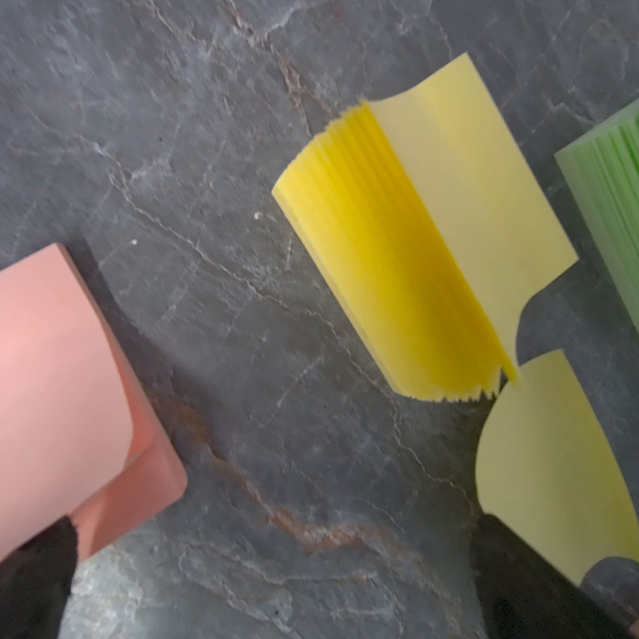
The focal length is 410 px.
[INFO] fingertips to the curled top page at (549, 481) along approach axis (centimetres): 4.1
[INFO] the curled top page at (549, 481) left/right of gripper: right
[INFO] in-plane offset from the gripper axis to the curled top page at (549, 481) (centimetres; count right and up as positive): 9.8, -2.6
